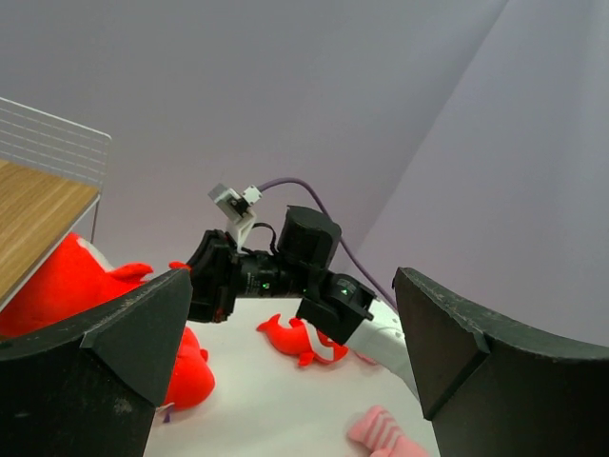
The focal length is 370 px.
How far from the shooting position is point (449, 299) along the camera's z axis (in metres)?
0.105

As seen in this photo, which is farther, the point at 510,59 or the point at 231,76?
the point at 510,59

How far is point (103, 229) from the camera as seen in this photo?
0.762 metres

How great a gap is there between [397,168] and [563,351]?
1029 mm

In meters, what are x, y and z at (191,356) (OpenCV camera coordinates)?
(-0.213, 0.226, 0.684)

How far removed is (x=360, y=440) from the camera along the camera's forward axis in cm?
76.0

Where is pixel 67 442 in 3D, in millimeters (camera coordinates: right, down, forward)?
(-49, 43, 76)

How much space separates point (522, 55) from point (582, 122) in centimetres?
20.9

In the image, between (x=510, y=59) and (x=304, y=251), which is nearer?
(x=304, y=251)

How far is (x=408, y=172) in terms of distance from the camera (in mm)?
1064

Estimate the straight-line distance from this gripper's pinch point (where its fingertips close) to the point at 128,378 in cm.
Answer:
7.0

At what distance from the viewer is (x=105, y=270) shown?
387 mm

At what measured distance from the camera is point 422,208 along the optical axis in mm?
1026

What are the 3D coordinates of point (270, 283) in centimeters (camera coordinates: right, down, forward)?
(-4.5, 6.0, 45.7)

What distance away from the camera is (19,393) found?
0.203ft

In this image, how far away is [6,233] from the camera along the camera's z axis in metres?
0.324

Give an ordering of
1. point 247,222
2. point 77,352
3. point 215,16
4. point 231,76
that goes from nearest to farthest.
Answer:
1. point 77,352
2. point 247,222
3. point 215,16
4. point 231,76

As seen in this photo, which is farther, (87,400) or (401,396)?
(401,396)

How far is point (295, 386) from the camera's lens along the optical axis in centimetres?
83.5

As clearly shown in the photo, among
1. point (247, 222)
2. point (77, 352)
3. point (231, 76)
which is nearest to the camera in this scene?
point (77, 352)

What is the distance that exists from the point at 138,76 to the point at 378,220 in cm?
76.8

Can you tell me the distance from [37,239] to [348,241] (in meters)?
0.910

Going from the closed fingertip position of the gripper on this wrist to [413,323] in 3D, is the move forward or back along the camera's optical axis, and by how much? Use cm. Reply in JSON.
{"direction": "back", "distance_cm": 2.2}

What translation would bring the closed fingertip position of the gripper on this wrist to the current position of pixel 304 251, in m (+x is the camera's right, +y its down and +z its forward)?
(0.002, 0.005, 0.298)

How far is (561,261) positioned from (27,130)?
36.06 inches

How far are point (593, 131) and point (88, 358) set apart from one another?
89.6 centimetres

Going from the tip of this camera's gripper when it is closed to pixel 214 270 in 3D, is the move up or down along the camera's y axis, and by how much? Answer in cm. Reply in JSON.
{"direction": "down", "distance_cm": 2.6}
